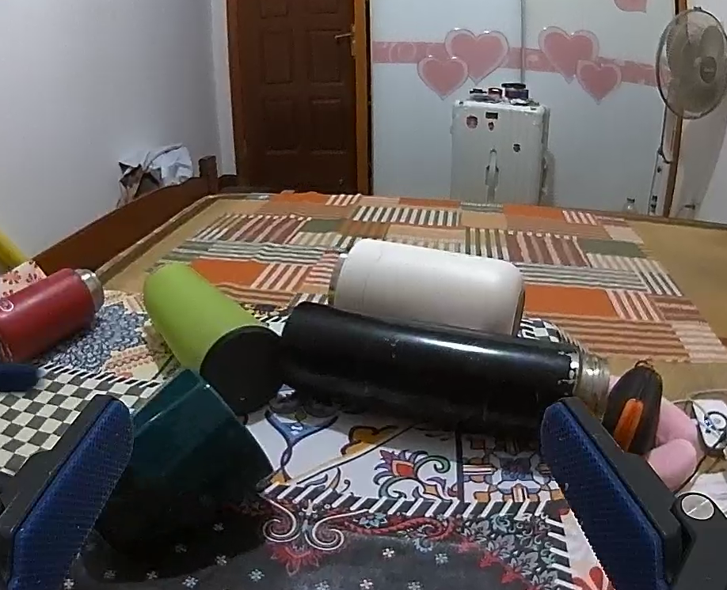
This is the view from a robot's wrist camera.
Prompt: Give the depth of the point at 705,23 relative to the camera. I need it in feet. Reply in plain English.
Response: About 4.2ft.

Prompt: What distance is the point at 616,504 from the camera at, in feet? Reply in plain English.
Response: I'd estimate 0.3ft.

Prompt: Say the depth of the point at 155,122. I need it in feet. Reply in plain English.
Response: It's roughly 7.2ft from the lens.

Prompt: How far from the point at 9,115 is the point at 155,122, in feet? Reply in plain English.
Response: The distance is about 3.3ft.

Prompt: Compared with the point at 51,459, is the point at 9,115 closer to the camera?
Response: No

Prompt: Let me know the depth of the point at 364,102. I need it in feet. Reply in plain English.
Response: The point at 364,102 sits about 7.0ft away.

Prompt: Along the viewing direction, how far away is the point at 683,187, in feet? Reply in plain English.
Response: 6.2ft, roughly.

